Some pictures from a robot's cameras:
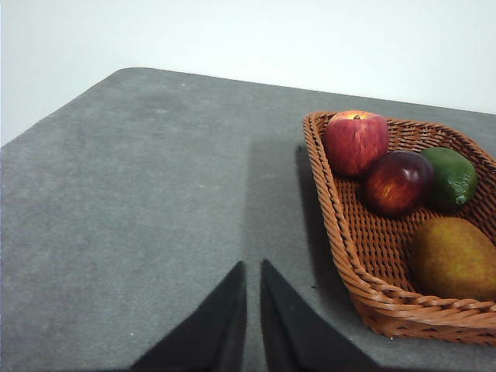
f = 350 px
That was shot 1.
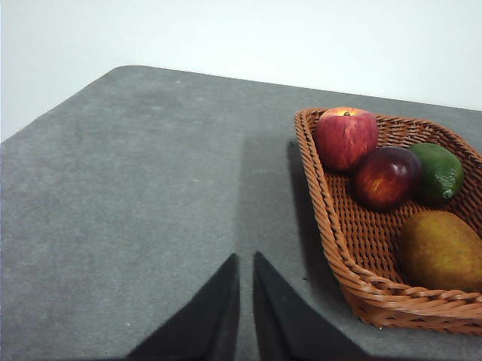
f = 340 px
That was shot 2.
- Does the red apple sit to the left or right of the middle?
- Right
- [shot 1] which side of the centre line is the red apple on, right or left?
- Right
